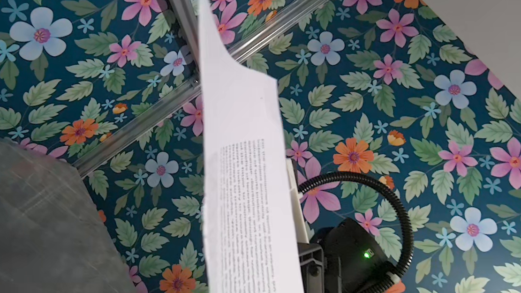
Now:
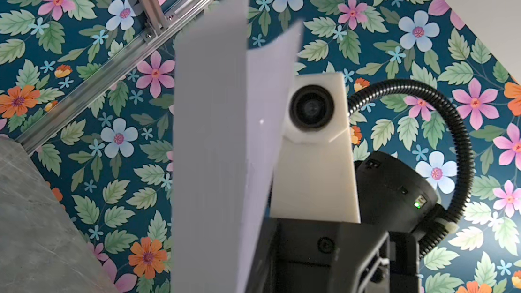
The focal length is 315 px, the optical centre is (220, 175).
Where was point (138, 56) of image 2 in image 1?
[185, 98]
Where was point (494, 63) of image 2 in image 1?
out of view
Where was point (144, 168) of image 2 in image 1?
[181, 199]
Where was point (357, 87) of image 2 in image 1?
[390, 138]
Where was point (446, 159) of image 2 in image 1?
[483, 216]
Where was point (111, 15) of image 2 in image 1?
[165, 63]
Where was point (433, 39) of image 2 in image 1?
[470, 97]
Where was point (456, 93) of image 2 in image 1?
[494, 150]
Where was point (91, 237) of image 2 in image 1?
[127, 259]
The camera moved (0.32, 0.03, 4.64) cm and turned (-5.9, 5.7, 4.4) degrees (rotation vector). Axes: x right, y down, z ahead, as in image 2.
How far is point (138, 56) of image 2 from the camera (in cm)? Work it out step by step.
Match in image 1: (185, 98)
Lens distortion: small, but non-square pixels can throw off triangulation
Estimated depth: about 72.5 cm
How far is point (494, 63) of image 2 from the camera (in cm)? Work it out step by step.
Match in image 1: out of view, so can't triangulate
Estimated depth: about 73.0 cm
